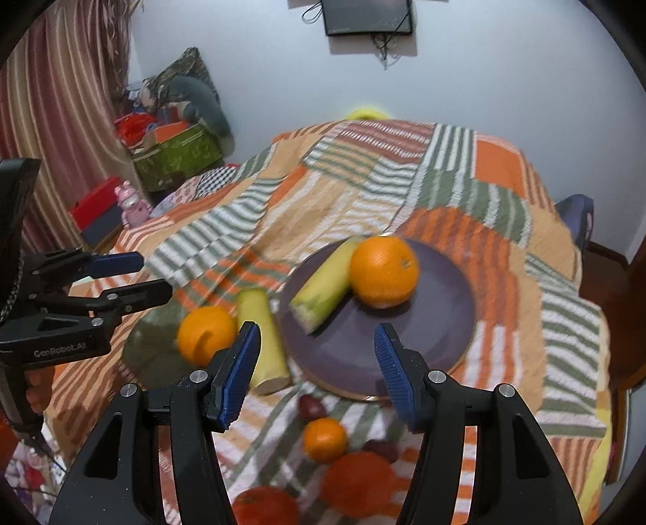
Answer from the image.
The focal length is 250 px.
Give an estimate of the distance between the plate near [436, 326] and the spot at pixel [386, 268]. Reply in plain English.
approx 7.2 cm

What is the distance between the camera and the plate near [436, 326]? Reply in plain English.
Its depth is about 20.2 cm.

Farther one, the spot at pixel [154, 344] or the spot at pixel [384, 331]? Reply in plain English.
Farther: the spot at pixel [154, 344]

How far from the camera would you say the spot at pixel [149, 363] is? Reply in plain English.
It's about 21.0 cm away.

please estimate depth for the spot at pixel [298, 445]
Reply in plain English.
I'd estimate 15.3 cm.

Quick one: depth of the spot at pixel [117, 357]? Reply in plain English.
Its depth is about 21.6 cm.

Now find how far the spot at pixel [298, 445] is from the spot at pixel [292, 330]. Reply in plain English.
Close to 10.5 cm.

